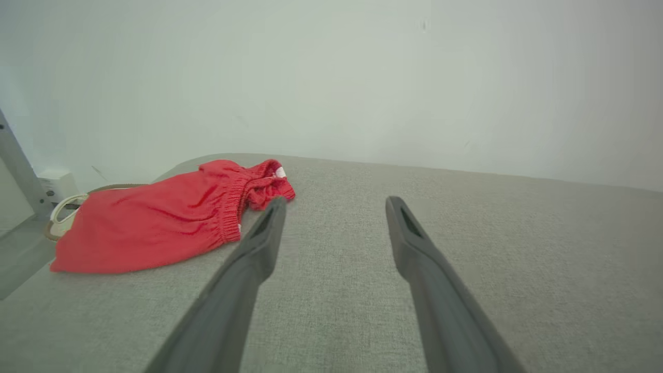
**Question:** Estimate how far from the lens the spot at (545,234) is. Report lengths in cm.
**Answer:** 28.4cm

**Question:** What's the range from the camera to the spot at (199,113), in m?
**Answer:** 0.599m

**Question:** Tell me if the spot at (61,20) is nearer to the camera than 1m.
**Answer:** yes

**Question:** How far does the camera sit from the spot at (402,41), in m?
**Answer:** 0.506m

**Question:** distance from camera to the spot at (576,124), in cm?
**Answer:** 55.1cm

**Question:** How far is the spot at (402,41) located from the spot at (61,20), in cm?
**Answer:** 75.4cm

